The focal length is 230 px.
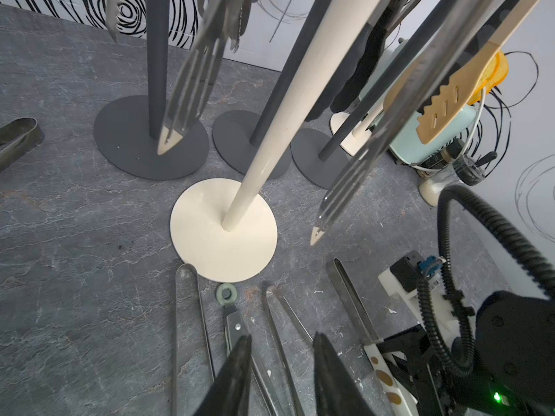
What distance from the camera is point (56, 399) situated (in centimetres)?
18.3

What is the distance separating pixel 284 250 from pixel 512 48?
0.730 meters

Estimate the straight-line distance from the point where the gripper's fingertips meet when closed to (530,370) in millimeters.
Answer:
156

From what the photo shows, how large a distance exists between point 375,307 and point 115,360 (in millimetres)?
327

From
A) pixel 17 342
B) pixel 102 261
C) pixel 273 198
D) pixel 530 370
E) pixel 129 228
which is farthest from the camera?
pixel 273 198

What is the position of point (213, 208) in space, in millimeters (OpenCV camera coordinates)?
(-84, 1, 311)

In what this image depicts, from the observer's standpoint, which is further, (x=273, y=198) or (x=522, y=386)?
(x=273, y=198)

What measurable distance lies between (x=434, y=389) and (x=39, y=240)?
389 mm

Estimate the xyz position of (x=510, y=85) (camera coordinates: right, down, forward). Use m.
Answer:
(0.569, -0.281, 0.560)

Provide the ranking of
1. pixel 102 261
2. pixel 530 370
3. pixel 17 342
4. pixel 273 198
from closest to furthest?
pixel 530 370 < pixel 17 342 < pixel 102 261 < pixel 273 198

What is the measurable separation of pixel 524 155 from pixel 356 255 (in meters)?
0.523

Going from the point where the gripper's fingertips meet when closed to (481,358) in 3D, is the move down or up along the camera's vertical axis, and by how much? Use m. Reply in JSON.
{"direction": "down", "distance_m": 0.043}

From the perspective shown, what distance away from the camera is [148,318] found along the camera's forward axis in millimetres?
230

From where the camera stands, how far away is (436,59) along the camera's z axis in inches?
2.82

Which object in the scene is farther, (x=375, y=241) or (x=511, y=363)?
(x=375, y=241)

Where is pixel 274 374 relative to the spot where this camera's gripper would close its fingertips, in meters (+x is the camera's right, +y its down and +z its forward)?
(-0.005, 0.119, 0.157)

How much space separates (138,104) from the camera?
336mm

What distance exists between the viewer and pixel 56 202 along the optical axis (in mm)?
244

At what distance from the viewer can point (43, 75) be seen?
0.301 meters

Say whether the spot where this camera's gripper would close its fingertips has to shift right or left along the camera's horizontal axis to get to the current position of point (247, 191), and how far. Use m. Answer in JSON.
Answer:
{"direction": "left", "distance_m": 0.032}

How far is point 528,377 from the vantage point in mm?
132

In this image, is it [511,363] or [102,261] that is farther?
[102,261]

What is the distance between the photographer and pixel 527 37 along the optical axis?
0.531m

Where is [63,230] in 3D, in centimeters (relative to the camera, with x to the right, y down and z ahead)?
(-21.4, 2.1, 23.6)

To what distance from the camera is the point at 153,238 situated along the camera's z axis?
267mm

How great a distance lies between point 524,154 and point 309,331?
0.662m

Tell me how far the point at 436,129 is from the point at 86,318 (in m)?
0.404
